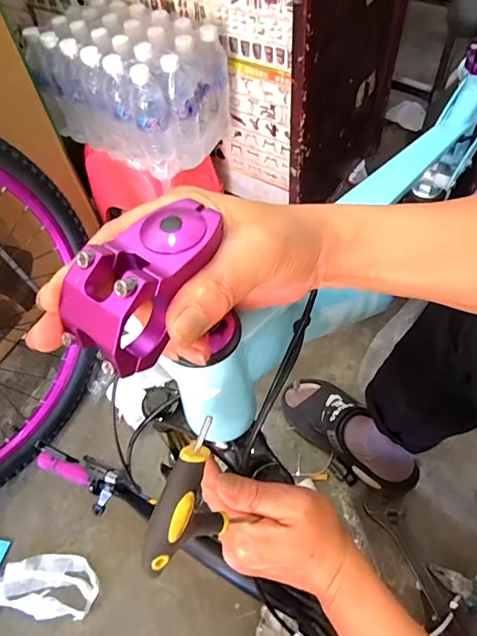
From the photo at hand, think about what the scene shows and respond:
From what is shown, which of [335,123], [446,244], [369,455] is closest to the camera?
[446,244]

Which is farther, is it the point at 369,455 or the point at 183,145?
the point at 183,145

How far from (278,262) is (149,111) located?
0.697 metres

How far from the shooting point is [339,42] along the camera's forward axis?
2.827 ft

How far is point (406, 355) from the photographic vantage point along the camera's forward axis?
21.85 inches

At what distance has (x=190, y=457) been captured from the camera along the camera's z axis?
0.255 metres

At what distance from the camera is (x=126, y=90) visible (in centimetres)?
78.0

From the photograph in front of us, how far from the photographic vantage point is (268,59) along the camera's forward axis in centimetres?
84.5

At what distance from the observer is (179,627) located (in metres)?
0.676

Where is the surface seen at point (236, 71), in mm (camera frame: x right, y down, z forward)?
(-4, -514, 912)

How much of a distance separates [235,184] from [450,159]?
64.5 cm

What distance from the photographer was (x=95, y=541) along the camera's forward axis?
30.50 inches

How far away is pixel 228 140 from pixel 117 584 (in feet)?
3.127

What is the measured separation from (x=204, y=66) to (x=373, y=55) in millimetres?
424

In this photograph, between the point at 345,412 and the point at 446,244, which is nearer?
the point at 446,244

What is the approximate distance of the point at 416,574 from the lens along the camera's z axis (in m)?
0.703

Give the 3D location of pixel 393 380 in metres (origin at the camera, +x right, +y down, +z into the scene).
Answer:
(0.207, 0.083, 0.586)

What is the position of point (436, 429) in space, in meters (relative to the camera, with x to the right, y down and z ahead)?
(0.255, 0.144, 0.566)

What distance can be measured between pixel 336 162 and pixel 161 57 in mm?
550

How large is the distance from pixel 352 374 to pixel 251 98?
62.5 cm

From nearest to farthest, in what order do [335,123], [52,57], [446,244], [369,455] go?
1. [446,244]
2. [369,455]
3. [52,57]
4. [335,123]

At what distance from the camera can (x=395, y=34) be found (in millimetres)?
1067

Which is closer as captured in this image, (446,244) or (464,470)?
(446,244)
